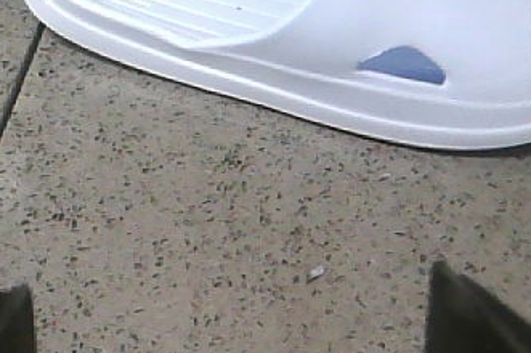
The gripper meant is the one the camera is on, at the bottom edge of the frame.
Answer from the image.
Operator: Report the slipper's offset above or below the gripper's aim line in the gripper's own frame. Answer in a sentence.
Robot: Offset is 0.6 inches up.
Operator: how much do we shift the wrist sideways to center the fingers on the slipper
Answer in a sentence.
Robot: It's 2.0 inches to the right.
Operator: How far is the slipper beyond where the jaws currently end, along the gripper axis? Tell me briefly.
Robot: Around 6.8 inches forward.
